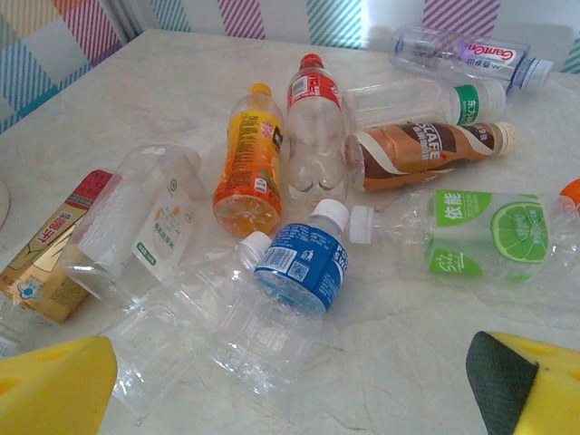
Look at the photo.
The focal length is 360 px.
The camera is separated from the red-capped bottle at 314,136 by 13.9 inches.
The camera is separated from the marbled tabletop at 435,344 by 10.4 inches.
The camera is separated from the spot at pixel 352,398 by 9.9 inches.
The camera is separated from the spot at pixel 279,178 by 14.1 inches.
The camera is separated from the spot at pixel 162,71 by 23.9 inches.
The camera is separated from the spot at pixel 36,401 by 2.6 inches.
